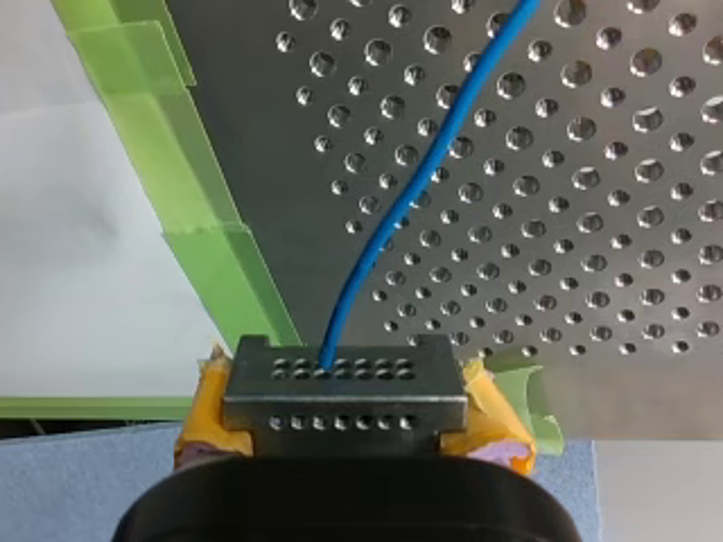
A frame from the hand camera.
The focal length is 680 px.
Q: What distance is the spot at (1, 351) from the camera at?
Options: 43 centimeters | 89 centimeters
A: 43 centimeters
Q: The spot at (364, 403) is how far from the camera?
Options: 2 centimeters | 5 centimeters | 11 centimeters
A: 11 centimeters
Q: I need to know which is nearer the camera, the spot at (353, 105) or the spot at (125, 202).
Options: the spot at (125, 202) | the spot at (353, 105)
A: the spot at (353, 105)
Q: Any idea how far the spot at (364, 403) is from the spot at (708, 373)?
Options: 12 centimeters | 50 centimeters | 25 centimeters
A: 25 centimeters
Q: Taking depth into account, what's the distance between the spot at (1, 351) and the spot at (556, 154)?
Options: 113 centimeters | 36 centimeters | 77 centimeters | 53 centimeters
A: 36 centimeters
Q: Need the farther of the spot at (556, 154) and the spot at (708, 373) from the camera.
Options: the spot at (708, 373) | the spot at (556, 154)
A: the spot at (708, 373)
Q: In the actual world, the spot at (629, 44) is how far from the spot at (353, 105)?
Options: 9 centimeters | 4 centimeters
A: 9 centimeters
